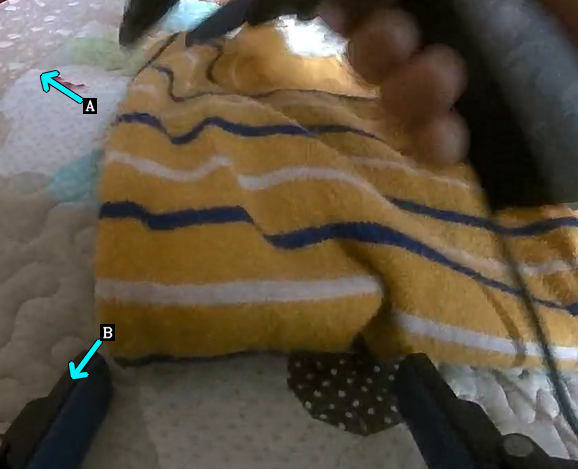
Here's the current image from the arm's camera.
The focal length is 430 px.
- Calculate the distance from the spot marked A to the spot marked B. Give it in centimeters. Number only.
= 21.4
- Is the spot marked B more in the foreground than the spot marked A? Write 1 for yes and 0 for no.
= 1
